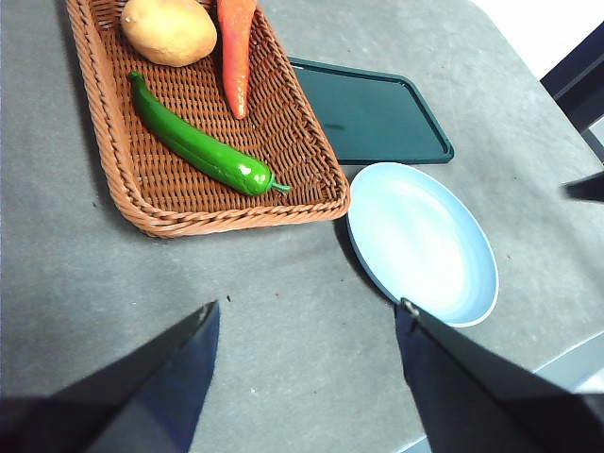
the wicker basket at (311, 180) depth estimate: 390 mm
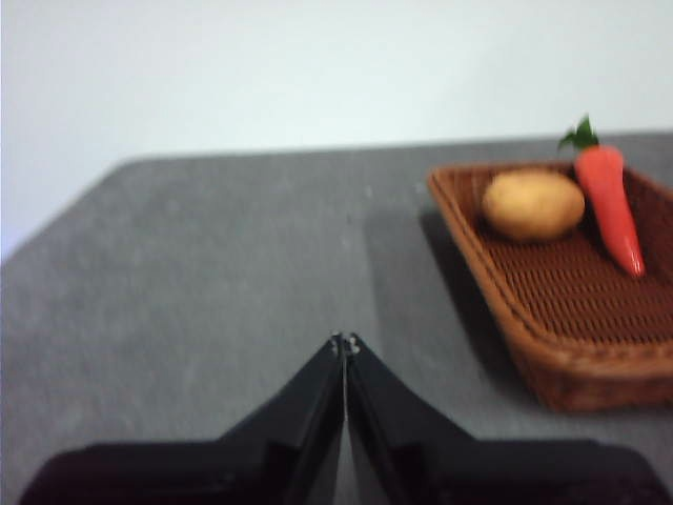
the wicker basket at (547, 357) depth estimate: 223 mm
